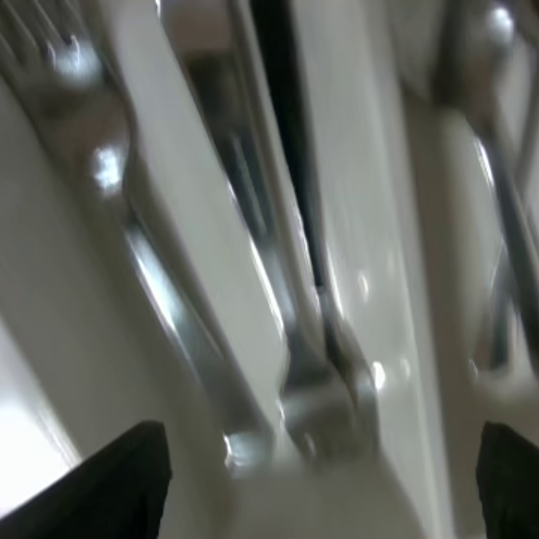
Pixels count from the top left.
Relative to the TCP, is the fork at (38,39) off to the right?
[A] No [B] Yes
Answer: [A] No
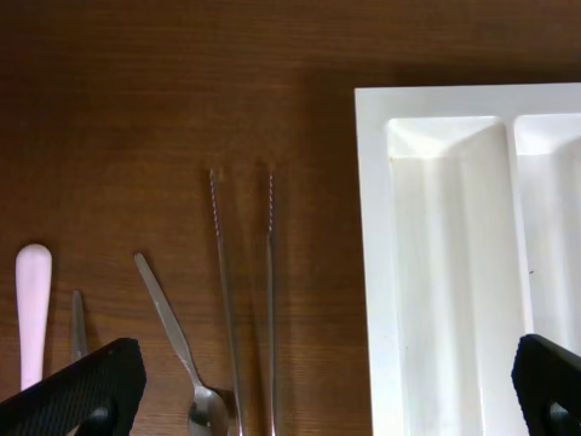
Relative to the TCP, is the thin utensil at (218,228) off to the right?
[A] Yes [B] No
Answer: [B] No
